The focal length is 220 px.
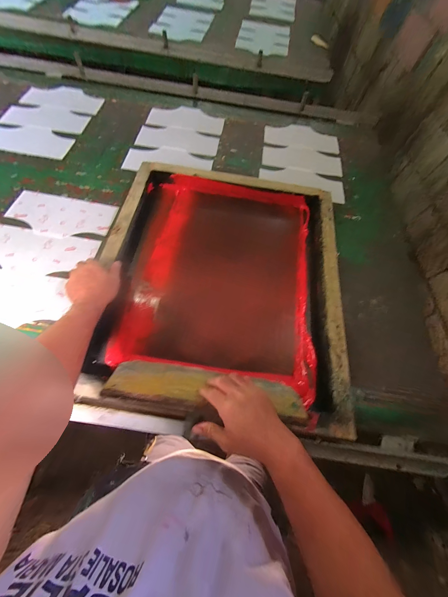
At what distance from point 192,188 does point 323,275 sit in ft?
1.665

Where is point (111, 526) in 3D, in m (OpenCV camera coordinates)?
(-0.123, 0.251, 0.244)

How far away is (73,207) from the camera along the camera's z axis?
27.46 inches

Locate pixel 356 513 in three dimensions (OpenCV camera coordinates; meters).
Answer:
(0.694, 1.130, 1.161)

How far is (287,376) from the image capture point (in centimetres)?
51.2

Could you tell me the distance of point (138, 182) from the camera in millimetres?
700

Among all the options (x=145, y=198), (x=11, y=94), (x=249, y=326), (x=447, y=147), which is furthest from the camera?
(x=447, y=147)

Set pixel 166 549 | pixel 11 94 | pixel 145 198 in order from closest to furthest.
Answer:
pixel 166 549 → pixel 145 198 → pixel 11 94

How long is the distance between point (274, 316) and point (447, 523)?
5.314ft

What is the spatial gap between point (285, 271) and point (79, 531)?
24.28 inches

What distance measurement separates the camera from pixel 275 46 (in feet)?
4.341

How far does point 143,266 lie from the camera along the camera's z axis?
24.15 inches

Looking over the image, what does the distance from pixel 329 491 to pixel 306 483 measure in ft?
0.123

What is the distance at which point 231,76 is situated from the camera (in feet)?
4.163

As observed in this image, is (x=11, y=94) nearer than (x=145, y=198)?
No

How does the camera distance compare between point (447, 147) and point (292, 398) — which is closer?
point (292, 398)

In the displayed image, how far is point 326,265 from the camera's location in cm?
61.5

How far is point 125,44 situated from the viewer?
1327mm

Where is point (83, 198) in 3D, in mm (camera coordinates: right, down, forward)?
(-459, -326, 722)

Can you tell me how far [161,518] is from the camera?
0.865 feet

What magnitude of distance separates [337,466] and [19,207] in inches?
76.00

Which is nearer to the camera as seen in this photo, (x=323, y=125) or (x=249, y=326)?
(x=249, y=326)

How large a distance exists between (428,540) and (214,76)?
8.759 ft
